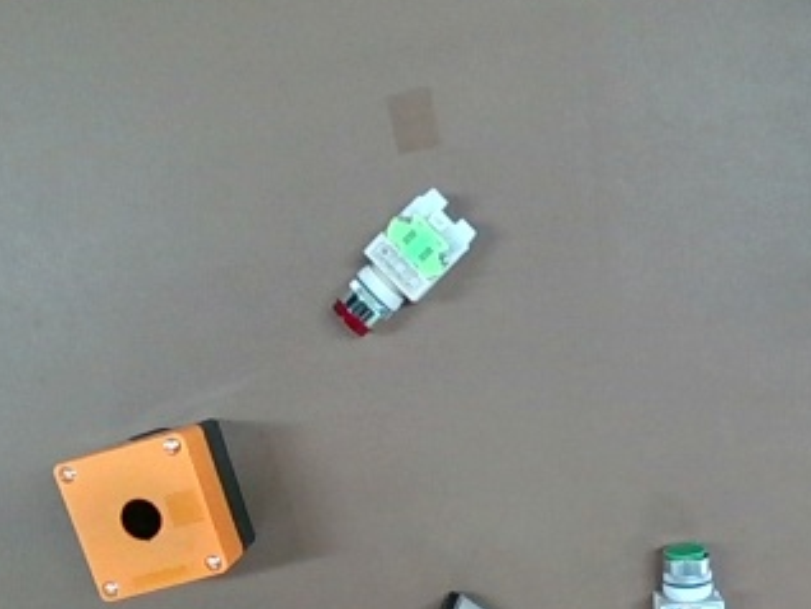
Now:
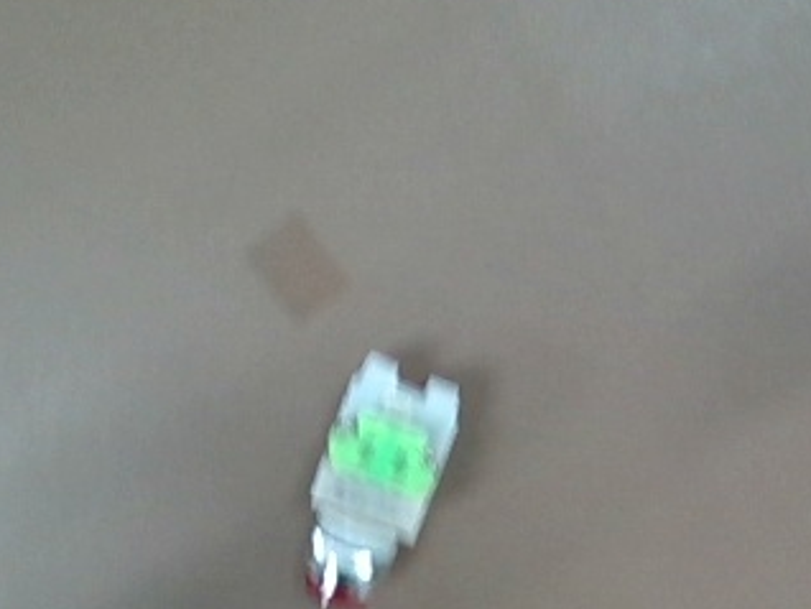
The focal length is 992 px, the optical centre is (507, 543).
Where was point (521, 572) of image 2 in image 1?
[463, 367]
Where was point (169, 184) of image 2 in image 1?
[362, 37]
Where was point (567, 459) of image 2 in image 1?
[520, 307]
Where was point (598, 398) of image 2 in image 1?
[554, 278]
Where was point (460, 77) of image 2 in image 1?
[554, 56]
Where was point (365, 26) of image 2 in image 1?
[514, 3]
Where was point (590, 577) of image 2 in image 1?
[504, 389]
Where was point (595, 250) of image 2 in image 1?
[588, 189]
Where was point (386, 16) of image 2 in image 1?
[528, 3]
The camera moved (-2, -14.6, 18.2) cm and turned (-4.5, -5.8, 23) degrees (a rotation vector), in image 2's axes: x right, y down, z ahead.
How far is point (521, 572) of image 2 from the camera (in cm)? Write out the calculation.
Match in image 1: (463, 367)
Lens distortion: small
Corrected for the turn = (463, 367) rotated by (4.5, 5.8, -23) degrees = (479, 300)
Disparity in y = 300 - 572 = -272 px
Pixels from centre = 300 - 543 = -243 px
Depth = (focal length * move down - pixels from centre * move ahead) / disparity = (992 * (-14.6) - (-243) * 18.2) / (-272) = (-14483.2 - (-4422.6)) / (-272) = -10060.6 / (-272) = 37.0 cm
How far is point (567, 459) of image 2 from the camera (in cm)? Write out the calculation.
Match in image 1: (520, 307)
Lens distortion: small
Corrected for the turn = (520, 307) rotated by (4.5, 5.8, -23) degrees = (508, 219)
Disparity in y = 219 - 459 = -240 px
Pixels from centre = 219 - 543 = -324 px
Depth = (focal length * move down - pixels from centre * move ahead) / disparity = (992 * (-14.6) - (-324) * 18.2) / (-240) = (-14483.2 - (-5896.8)) / (-240) = -8586.4 / (-240) = 35.8 cm
